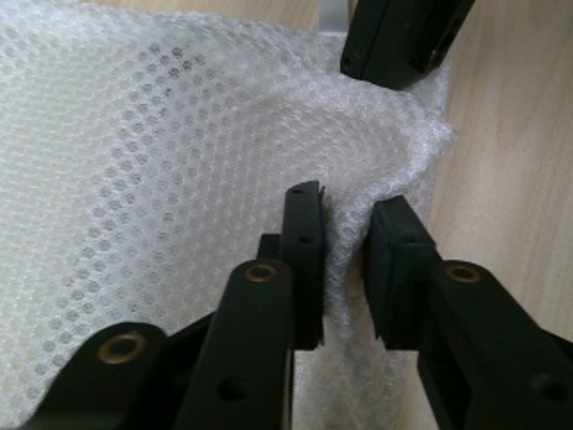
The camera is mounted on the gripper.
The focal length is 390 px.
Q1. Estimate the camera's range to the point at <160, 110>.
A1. 0.116 meters.

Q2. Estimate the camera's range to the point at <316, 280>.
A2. 0.079 meters.

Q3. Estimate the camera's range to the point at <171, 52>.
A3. 0.116 meters.

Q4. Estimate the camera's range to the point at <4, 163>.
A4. 0.124 meters.

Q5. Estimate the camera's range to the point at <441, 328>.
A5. 0.063 meters.

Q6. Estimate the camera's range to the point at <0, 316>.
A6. 0.113 meters.

